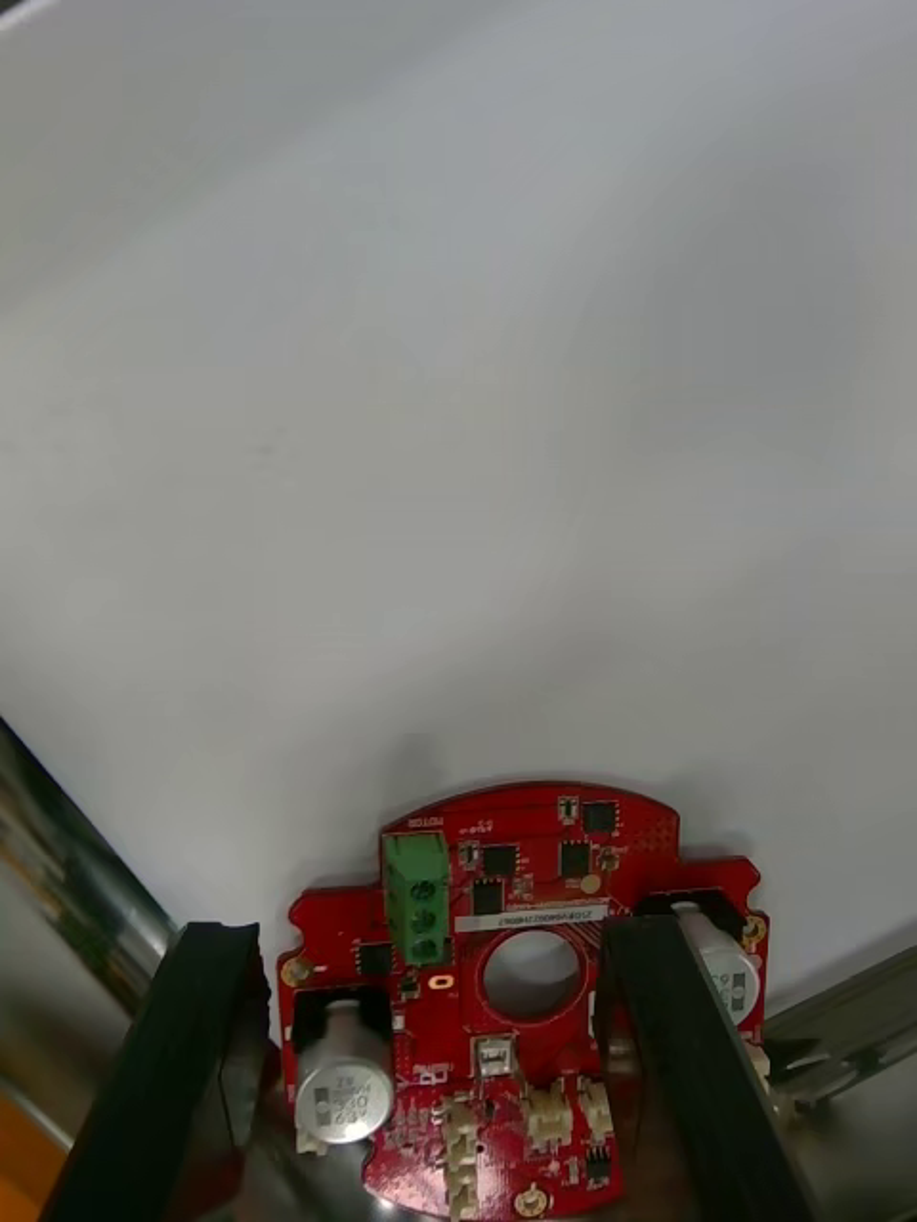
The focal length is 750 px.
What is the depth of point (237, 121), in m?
0.096
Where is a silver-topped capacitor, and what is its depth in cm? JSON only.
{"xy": [344, 1083], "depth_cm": 11.7}
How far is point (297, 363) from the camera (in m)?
0.106
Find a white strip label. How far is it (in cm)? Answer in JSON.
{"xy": [572, 913], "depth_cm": 13.5}
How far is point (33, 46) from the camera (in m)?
0.091
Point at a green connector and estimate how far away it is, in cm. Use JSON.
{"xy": [415, 875], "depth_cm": 11.9}
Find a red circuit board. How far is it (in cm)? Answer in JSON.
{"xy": [438, 1028], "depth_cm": 13.6}
